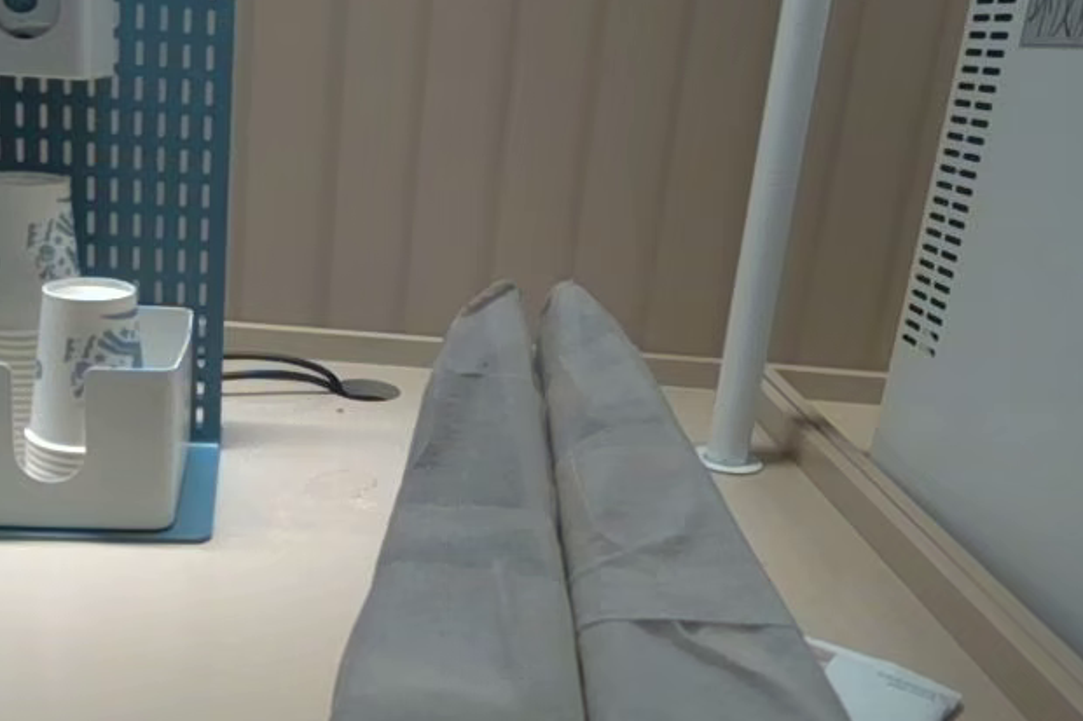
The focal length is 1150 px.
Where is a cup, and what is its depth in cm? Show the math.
Location: (88, 322)
Endpoints: (80, 446), (96, 277)
Apparent size = √((96 − 80)² + (446 − 277)²) = 170 px
True size ≈ 9.7 cm
Depth = focal length × true size / apparent size = 1150 × 9.7 / 170 = 65.6 cm
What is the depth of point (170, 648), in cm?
56.5
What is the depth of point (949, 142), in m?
0.768
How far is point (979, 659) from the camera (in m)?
0.619
